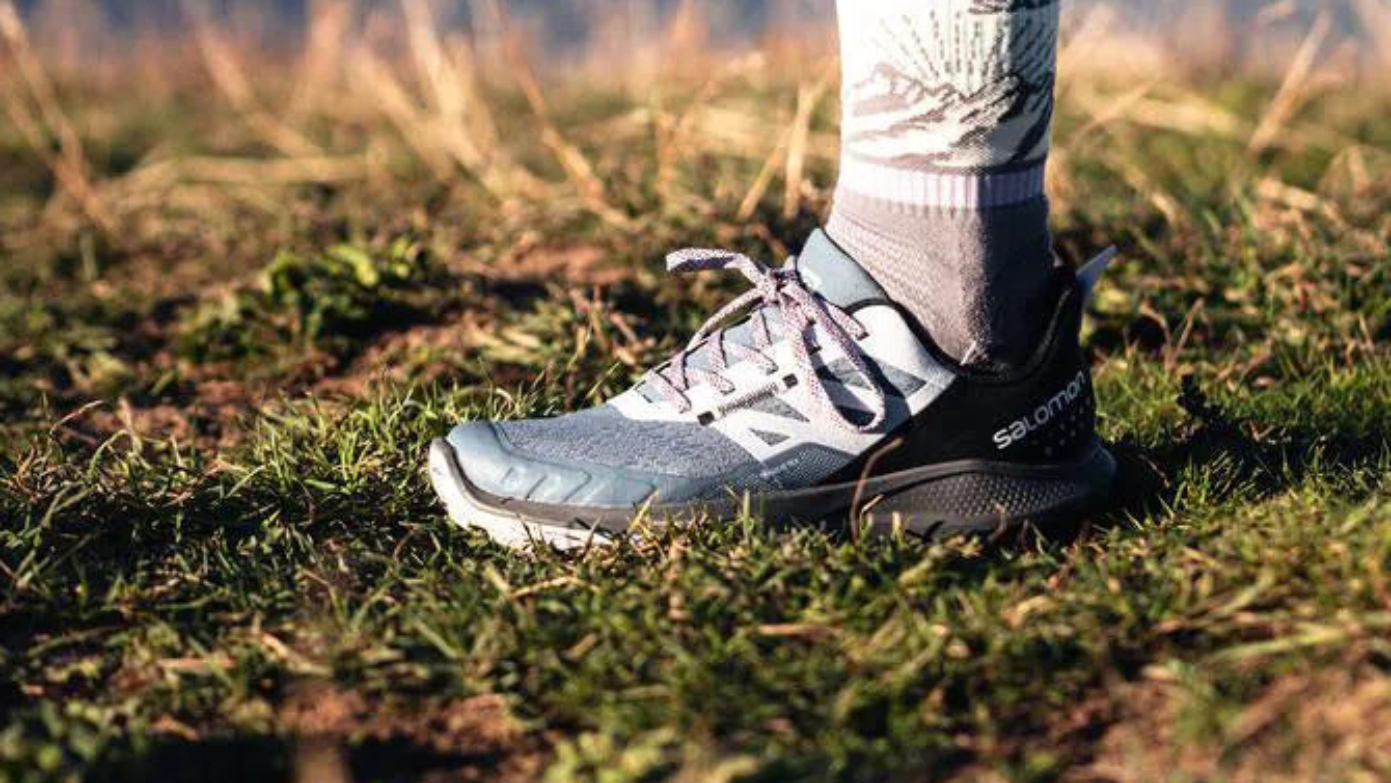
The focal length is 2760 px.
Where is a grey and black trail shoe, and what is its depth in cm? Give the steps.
Location: (802, 426)
Edges: (428, 462), (1091, 397)
Apparent size = sqrt((1091 - 428)**2 + (462 - 397)**2) = 666 px
Real size ~ 27.2 cm
Depth = focal length * real size / apparent size = 2760 * 27.2 / 666 = 112.7 cm
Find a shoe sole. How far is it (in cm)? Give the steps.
Location: (816, 505)
Edges: (449, 511), (1111, 491)
Apparent size = sqrt((1111 - 449)**2 + (511 - 491)**2) = 662 px
Real size ~ 27.0 cm
Depth = focal length * real size / apparent size = 2760 * 27.0 / 662 = 112.6 cm
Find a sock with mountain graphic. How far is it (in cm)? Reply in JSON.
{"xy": [951, 106], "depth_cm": 109.9}
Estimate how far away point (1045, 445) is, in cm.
112.5
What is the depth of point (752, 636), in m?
1.041
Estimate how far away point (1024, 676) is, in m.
1.006
